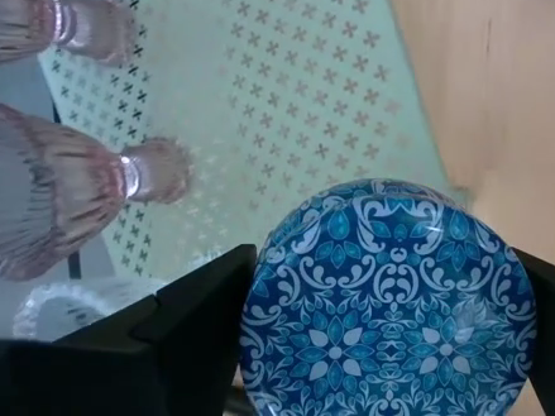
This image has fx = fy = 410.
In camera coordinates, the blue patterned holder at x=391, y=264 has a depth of 3 in.
